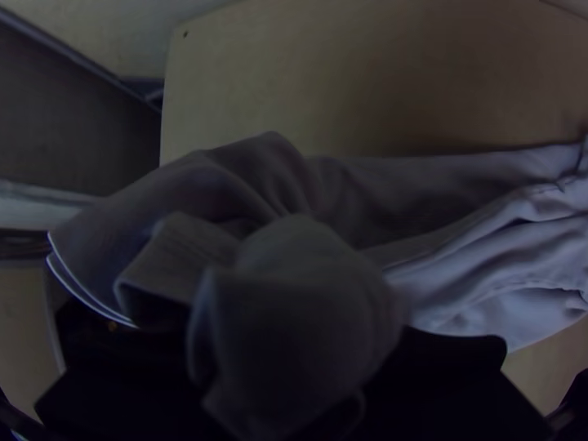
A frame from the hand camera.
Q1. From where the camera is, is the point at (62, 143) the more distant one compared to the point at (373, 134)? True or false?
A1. true

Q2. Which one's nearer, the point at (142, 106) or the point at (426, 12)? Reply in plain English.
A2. Between the point at (142, 106) and the point at (426, 12), the lens is nearest to the point at (426, 12).

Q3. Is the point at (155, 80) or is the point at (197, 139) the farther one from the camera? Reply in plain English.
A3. Of the point at (155, 80) and the point at (197, 139), the one sitting further away is the point at (155, 80).

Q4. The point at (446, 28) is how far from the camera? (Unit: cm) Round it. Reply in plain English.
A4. The z-distance from the camera to the point at (446, 28) is 22 cm.

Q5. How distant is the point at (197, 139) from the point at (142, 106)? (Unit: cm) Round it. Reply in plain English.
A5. In the real scene, the point at (142, 106) and the point at (197, 139) are separated by 31 cm, point to point.

